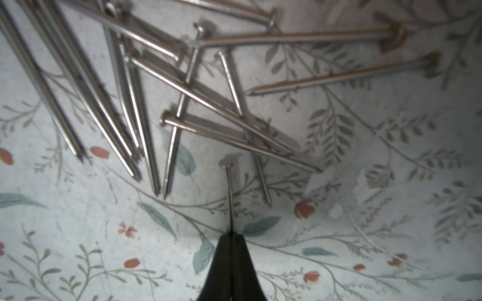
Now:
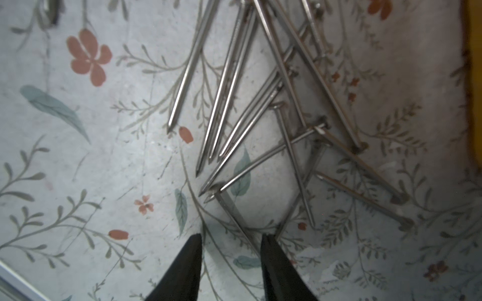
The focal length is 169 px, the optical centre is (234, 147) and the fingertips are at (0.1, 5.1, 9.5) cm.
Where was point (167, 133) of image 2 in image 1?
[86, 162]
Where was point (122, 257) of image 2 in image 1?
[150, 278]
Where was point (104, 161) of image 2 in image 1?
[70, 215]
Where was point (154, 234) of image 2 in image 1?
[156, 249]
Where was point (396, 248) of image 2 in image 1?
[443, 104]
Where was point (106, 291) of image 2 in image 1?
out of view
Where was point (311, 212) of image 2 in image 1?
[280, 139]
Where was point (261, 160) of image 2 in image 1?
[177, 124]
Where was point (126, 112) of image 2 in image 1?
[46, 168]
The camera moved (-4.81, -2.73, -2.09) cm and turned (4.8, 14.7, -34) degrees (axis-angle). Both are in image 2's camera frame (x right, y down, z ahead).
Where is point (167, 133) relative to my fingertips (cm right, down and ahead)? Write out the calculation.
Same point in image 1: (86, 162)
Lens distortion: small
Without the rotation = (86, 162) rotated by (-4.8, -14.7, 34) degrees = (10, 55)
Shift in x = 10 - 167 = -157 px
Pixels from centre = 10 - 234 = -224 px
Depth = (focal length * move right - pixels from centre * move ahead) / shift = (169 * (-4.81) - (-224) * (-2.09)) / (-157) = (-812.89 - 468.16) / (-157) = -1281.05 / (-157) = 8.2 cm
Right of the camera = (x - centre x) * depth / focal length = (167 - 234) * 8.2 / 169 = -3.3 cm
Down from the camera = (y - centre y) * depth / focal length = (133 - 147) * 8.2 / 169 = -0.7 cm
Offset = (right, down, depth) - fingertips = (-3.3, -0.7, 8.2) - (0.1, 5.1, 9.5) = (-3.4, -5.8, -1.3) cm
Between the fingers? no
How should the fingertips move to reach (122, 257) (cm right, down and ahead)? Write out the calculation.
Same point in image 1: (150, 278)
Lens distortion: small
Without the rotation = (150, 278) rotated by (-4.8, -14.7, 34) degrees = (-12, 230)
Shift in x = -12 - 122 = -134 px
Pixels from centre = -12 - 234 = -246 px
Depth = (focal length * move right - pixels from centre * move ahead) / shift = (169 * (-4.81) - (-246) * (-2.09)) / (-134) = (-812.89 - 514.14) / (-134) = -1327.03 / (-134) = 9.9 cm
Right of the camera ~ -6.6 cm
Down from the camera ~ 6.0 cm
Offset = (right, down, depth) - fingertips = (-6.6, 6.0, 9.9) - (0.1, 5.1, 9.5) = (-6.7, 0.9, 0.4) cm
Between the fingers? no
